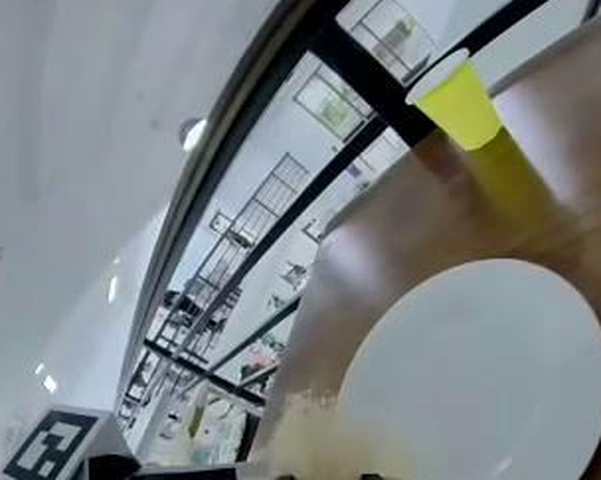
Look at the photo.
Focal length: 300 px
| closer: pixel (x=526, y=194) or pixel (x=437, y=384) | Pixel (x=437, y=384). |
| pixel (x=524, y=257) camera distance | 15.1 cm. |
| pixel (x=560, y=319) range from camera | 10.2 cm. |
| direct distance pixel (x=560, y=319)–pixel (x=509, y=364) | 3.2 cm. |
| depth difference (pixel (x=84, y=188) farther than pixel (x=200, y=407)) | 258.4 cm. |
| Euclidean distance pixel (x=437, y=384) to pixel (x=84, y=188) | 447.0 cm. |
